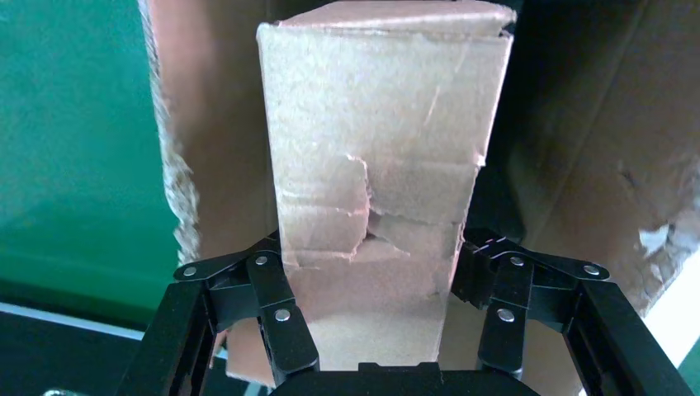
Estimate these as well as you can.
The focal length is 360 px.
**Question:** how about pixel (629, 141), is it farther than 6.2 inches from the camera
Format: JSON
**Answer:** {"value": true}

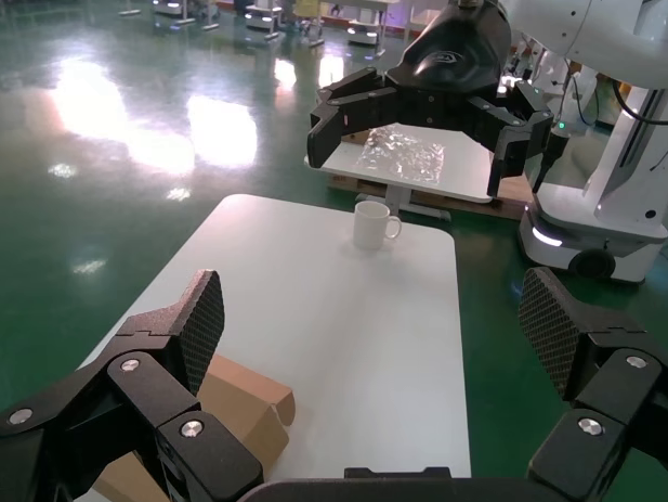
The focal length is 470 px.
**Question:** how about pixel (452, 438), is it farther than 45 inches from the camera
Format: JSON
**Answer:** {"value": false}

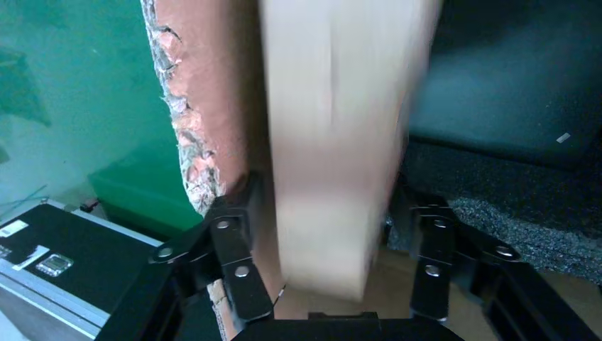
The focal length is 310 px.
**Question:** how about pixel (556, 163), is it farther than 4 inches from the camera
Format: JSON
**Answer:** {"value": true}

